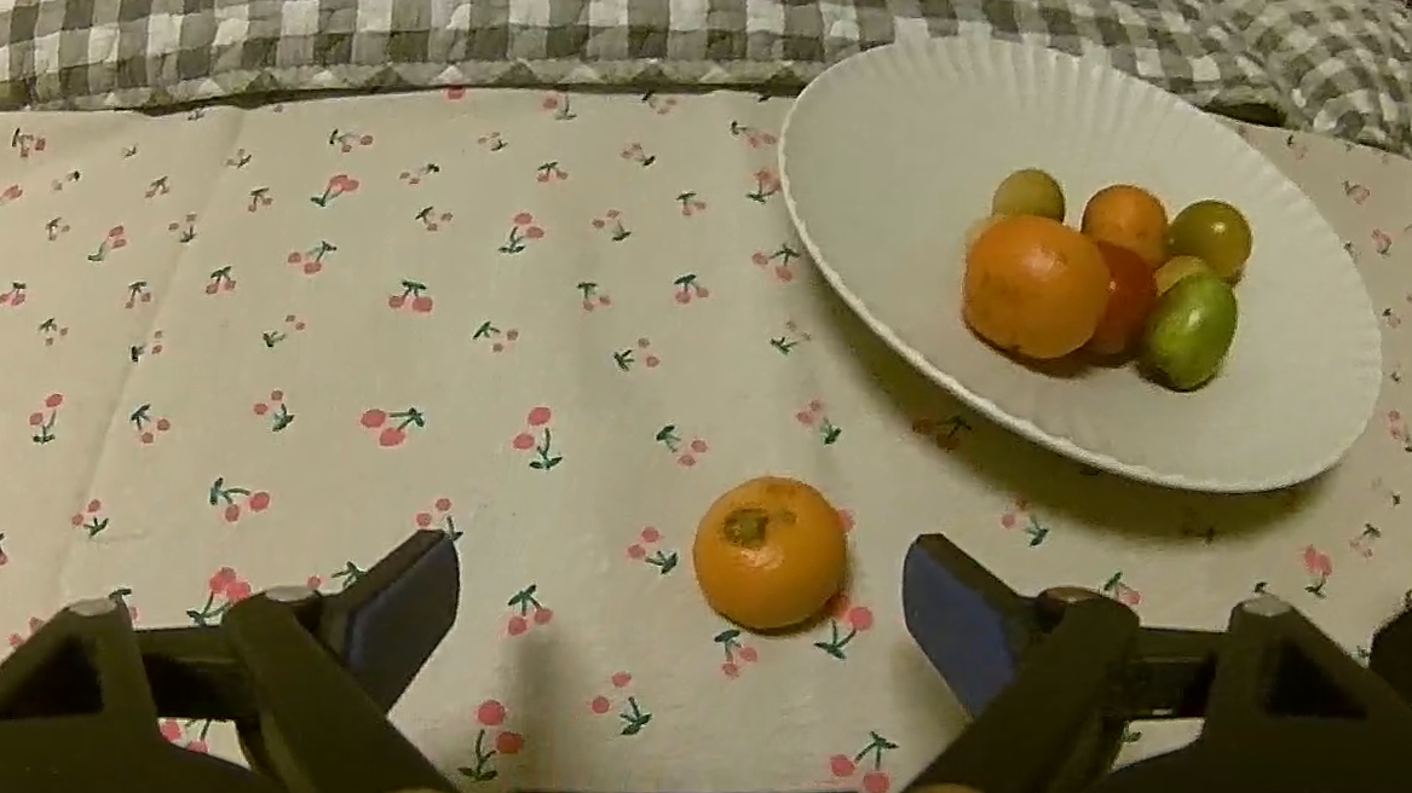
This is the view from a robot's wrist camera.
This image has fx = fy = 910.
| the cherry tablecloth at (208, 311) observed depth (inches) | 10.1 |
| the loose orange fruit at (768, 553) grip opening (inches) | 1.4 |
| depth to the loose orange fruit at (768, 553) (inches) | 7.6 |
